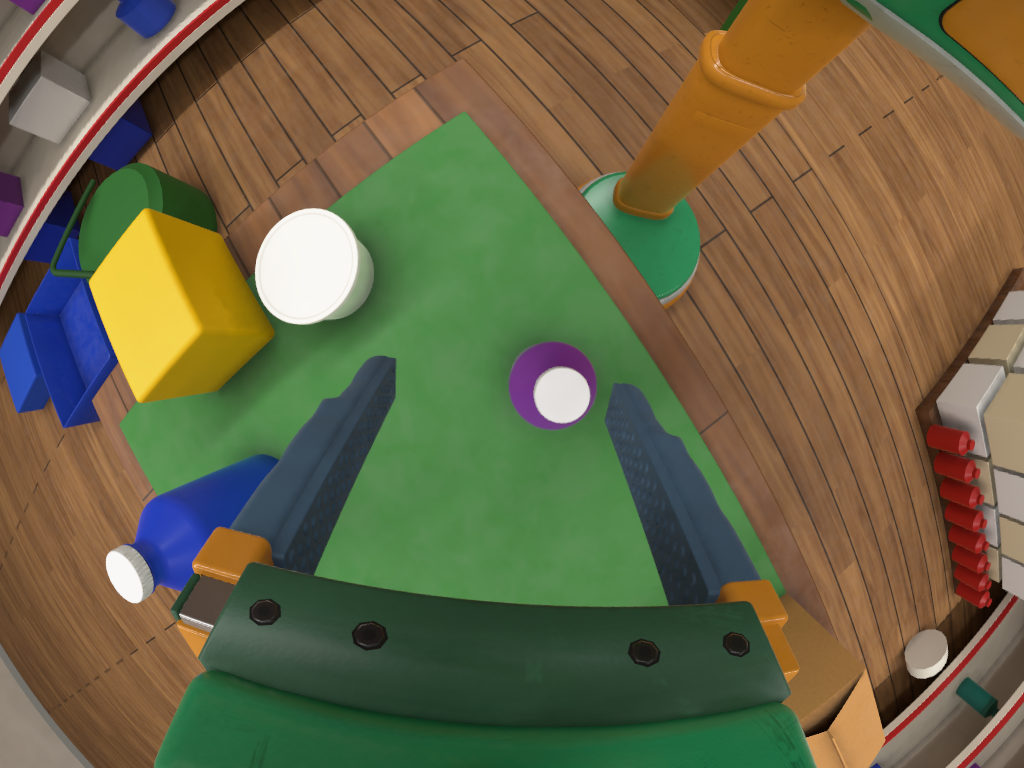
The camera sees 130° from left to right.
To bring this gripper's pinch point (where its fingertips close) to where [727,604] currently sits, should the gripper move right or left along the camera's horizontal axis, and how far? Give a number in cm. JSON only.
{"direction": "right", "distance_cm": 3.8}

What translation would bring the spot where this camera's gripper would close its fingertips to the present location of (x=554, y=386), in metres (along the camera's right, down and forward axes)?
(0.032, -0.001, 0.133)

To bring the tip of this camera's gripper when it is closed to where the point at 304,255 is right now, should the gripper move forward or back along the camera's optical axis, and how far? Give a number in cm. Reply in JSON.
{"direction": "forward", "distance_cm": 25.8}

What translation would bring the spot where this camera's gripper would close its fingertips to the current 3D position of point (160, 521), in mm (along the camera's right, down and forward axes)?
(-316, 122, 143)

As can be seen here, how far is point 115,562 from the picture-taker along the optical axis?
0.841ft

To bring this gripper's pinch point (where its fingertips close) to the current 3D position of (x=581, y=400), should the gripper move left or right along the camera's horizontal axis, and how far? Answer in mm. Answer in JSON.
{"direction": "right", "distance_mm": 50}

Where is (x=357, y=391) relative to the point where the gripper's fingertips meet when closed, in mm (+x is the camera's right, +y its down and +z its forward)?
(-44, 0, -36)

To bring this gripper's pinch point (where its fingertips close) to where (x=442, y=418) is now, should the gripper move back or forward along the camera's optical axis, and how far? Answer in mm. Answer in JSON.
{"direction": "forward", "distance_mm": 352}

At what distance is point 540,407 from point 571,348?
8.7 centimetres

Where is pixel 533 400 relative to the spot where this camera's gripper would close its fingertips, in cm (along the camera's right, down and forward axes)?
(2.0, 1.0, 17.8)

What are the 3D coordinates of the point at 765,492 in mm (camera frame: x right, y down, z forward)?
(340, 145, 529)

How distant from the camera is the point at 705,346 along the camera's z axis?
128.9 cm

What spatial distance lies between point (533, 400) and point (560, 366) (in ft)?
0.136

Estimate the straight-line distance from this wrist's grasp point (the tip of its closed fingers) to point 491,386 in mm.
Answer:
349

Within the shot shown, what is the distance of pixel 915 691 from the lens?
1413mm

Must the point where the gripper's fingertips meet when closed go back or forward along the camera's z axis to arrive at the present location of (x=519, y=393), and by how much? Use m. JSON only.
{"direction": "forward", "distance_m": 0.195}

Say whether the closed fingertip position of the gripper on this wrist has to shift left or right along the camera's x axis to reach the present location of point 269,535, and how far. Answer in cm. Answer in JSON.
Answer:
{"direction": "left", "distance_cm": 4.3}

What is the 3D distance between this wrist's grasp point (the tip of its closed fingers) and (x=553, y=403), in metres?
0.138

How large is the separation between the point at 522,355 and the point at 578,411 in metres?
0.092

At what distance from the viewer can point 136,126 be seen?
1125 millimetres
